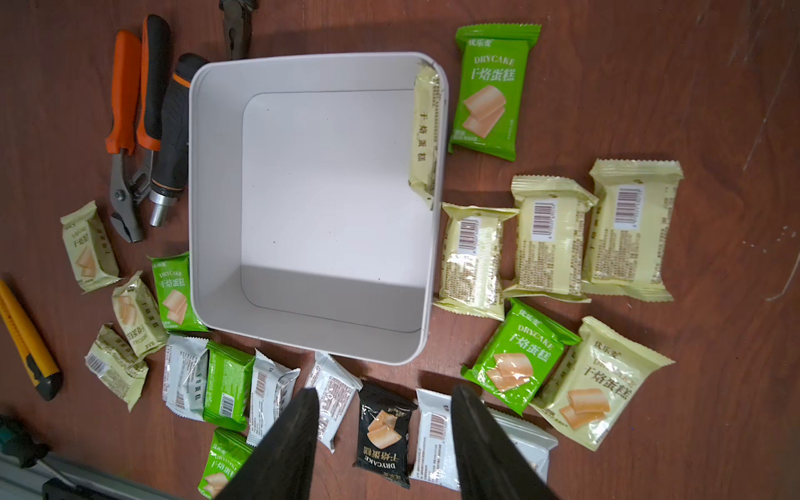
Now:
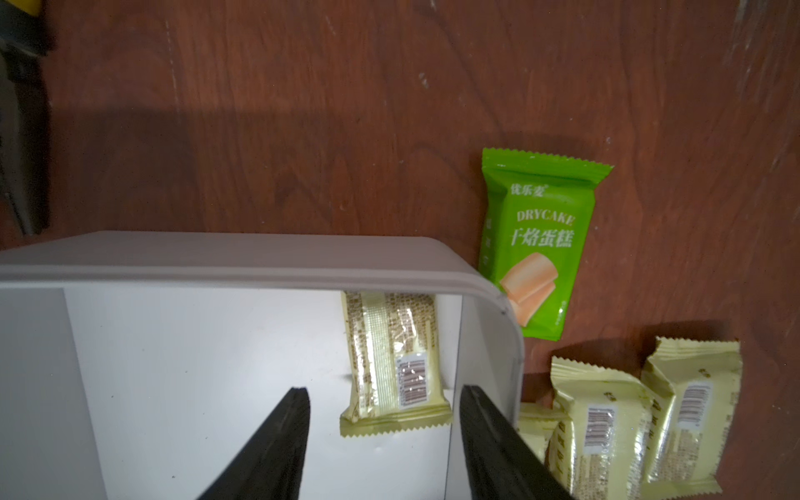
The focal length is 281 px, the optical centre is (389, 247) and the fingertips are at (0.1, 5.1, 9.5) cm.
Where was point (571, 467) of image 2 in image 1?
[521, 250]
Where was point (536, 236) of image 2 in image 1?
[489, 74]
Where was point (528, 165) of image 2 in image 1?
[482, 30]
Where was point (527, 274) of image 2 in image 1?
[484, 101]
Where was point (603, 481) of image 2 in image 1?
[549, 265]
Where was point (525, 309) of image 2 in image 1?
[483, 126]
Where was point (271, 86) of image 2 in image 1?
[346, 11]
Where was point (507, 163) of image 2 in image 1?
[470, 31]
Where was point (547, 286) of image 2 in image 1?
[499, 109]
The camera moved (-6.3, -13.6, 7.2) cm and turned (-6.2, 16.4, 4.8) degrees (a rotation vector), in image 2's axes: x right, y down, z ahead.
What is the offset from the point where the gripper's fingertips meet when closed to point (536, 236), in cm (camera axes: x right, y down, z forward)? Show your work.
In image 1: (489, 74)
Lens distortion: small, but non-square pixels can throw off triangulation
Depth by eye ≈ 12.6 cm
Right of the camera = (x − centre x) × depth / focal length = (536 − 389) × 12.6 / 281 = 6.6 cm
Down from the camera = (y − centre y) × depth / focal length = (236 − 247) × 12.6 / 281 = -0.5 cm
Offset = (right, down, depth) − fingertips = (6.6, -0.5, 12.6) − (0.1, 5.1, 9.5) = (6.5, -5.6, 3.1) cm
Between the fingers? no
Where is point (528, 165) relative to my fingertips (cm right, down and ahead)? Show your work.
In image 1: (482, 30)
Lens distortion: small, but non-square pixels can throw off triangulation
Depth by eye ≈ 12.3 cm
Right of the camera ≈ 6.1 cm
Down from the camera ≈ -3.4 cm
Offset = (right, down, depth) − fingertips = (6.1, -3.4, 12.3) − (0.1, 5.1, 9.5) = (6.0, -8.5, 2.8) cm
Between the fingers? no
